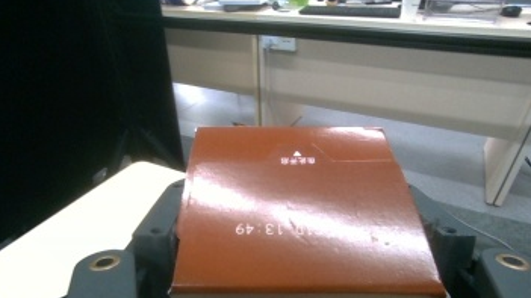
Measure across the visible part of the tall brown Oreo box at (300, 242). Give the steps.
Physical size: about 5.3 cm
Edge pixels: (180, 242), (427, 242)
Size in pixels = 427 - 180 = 247 px
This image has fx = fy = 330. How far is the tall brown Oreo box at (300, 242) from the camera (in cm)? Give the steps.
Depth = focal length * physical size / size in pixels = 330 * 5.3 / 247 = 7.1 cm
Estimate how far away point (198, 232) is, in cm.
7.3
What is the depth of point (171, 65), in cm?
195.8
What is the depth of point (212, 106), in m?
2.54
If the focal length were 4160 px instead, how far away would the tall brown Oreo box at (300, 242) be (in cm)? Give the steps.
Depth = focal length * physical size / size in pixels = 4160 * 5.3 / 247 = 89.3 cm
